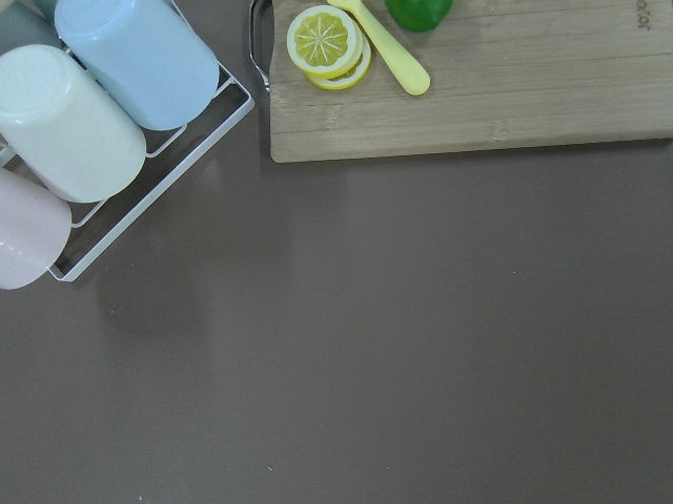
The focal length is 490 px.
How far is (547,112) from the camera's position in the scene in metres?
0.395

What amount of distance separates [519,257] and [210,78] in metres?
0.269

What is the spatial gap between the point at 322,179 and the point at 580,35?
0.243 meters

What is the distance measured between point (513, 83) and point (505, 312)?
187 mm

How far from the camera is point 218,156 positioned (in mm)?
429

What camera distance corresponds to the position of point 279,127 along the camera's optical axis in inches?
16.33

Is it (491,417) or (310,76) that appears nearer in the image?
(491,417)

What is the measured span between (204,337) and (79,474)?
0.503 ft

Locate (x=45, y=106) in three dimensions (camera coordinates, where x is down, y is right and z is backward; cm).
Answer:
(-8.4, -16.5, -27.6)

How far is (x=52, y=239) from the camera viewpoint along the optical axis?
12.93 inches

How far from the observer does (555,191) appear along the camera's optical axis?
393mm

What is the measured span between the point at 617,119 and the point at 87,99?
1.264 feet

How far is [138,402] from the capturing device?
1.337 feet

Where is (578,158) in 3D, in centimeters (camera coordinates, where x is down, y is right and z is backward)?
(-7.8, 19.5, -39.5)

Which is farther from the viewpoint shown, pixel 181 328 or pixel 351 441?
pixel 181 328

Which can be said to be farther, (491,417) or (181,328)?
(181,328)

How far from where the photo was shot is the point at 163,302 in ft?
1.366

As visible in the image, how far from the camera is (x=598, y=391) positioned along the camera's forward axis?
0.371 m

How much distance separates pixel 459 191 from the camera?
402 mm

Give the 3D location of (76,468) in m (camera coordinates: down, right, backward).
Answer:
(0.178, -0.217, -0.406)

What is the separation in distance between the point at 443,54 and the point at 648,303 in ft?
0.845
